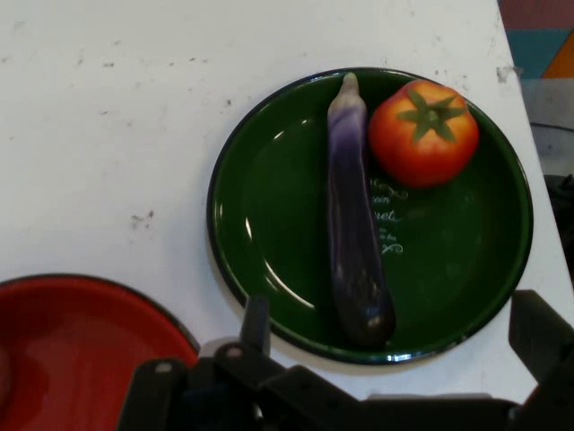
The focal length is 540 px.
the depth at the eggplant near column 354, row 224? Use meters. About 0.368 meters.
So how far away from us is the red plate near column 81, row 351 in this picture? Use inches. About 14.7 inches.
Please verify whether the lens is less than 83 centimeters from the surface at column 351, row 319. Yes.
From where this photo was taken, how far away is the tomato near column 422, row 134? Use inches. 14.5 inches or so.
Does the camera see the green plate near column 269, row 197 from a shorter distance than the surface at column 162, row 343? No.
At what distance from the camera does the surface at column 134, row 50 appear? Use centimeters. Approximately 48.3 centimeters.
